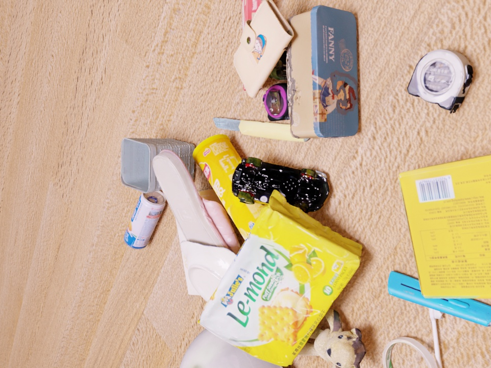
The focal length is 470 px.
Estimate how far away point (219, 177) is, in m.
0.747
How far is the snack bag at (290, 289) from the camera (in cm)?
69.5
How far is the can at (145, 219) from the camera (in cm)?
98.7
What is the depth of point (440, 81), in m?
0.547
